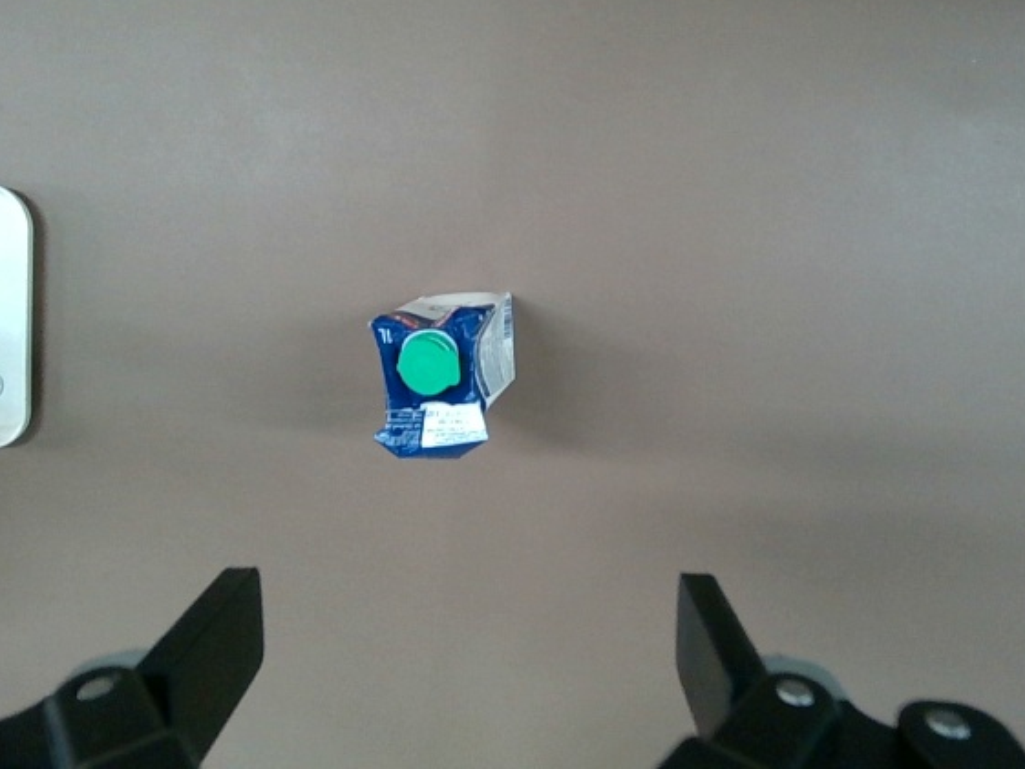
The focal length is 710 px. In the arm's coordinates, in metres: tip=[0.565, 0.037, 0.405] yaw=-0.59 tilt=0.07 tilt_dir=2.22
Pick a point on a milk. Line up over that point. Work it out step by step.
Milk: at (437, 379)
Spot straight below the gripper: (537, 359)
Offset right in the picture ≈ -0.045 m
Offset up in the picture ≈ 0.017 m (measured parallel to the ground, though from here the point appears below the landing spot)
Picture right, in the arm's axes = (cos(yaw), sin(yaw)) = (cos(-0.59), sin(-0.59)) = (0.831, -0.556)
Picture up, in the arm's axes = (-sin(yaw), cos(yaw)) = (0.556, 0.831)
Move = offset right * picture right + offset up * picture up = -0.045 * (0.831, -0.556) + 0.017 * (0.556, 0.831) = (-0.028, 0.039) m
Target = tip + move = (0.565, 0.037) + (-0.028, 0.039) = (0.537, 0.076) m
Distance to move = sqrt((-0.028)^2 + 0.039^2) = 0.048 m
Lined up before moving (within 0.02 m)? 0.048 >= 0.02, so no
